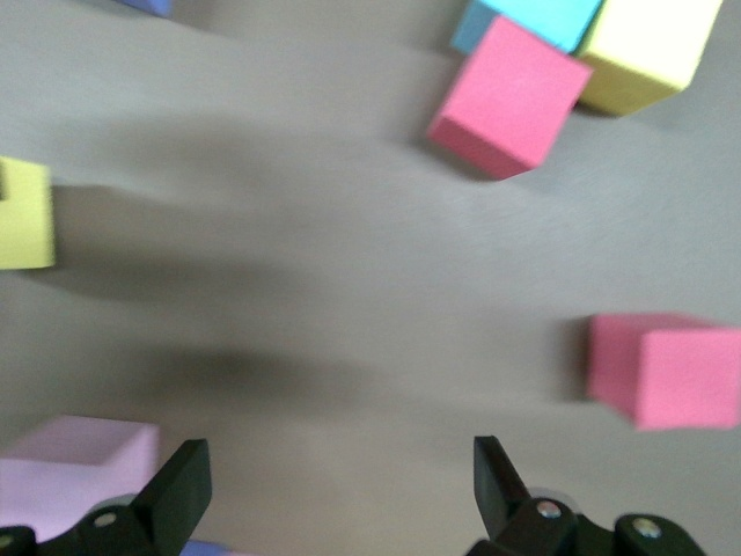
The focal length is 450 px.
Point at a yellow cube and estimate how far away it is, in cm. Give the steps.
Pixel: (642, 45)
Edges: (577, 57), (701, 57)
Size in the image = 701 - 577 = 124 px
Real size ~ 6.4 cm
Distance = focal length * real size / size in the image = 450 * 6.4 / 124 = 23.2 cm
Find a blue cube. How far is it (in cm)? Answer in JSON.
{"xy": [559, 22], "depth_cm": 23.3}
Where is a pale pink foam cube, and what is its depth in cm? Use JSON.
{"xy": [78, 462], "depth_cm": 24.5}
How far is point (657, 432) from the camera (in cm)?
32.4
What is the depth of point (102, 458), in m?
0.253
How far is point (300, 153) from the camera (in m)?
0.291
